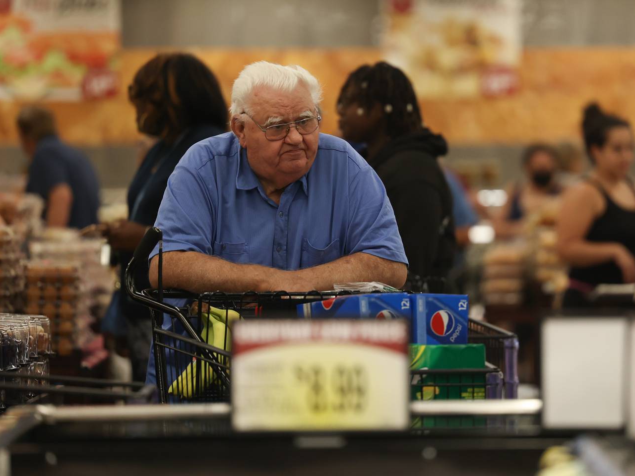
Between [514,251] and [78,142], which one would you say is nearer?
[514,251]

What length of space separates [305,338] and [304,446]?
143 millimetres

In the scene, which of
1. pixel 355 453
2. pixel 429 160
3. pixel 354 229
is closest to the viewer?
pixel 355 453

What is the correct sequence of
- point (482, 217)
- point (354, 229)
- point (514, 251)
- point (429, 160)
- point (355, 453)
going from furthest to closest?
1. point (482, 217)
2. point (514, 251)
3. point (429, 160)
4. point (354, 229)
5. point (355, 453)

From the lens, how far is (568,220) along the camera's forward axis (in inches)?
429

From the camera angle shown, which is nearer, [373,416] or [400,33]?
[373,416]

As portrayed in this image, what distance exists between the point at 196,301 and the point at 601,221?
21.6 feet

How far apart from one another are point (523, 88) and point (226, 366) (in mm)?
15572

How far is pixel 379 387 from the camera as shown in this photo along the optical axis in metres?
2.44

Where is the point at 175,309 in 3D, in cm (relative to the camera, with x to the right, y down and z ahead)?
(-32, 16, 421)

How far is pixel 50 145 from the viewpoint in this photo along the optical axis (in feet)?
42.7

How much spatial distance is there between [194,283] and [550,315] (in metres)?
2.57

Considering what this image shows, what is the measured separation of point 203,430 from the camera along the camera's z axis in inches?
104

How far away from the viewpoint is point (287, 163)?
519 cm

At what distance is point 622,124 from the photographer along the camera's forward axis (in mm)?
11127

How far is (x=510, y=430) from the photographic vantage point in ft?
8.42

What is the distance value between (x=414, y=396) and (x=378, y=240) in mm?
1486

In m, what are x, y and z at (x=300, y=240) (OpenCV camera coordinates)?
(-0.05, 0.01, 5.20)

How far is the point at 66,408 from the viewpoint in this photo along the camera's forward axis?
8.50ft

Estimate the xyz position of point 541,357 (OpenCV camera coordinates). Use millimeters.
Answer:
(302, 160, 2484)

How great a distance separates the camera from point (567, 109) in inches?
754

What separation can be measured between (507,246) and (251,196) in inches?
395
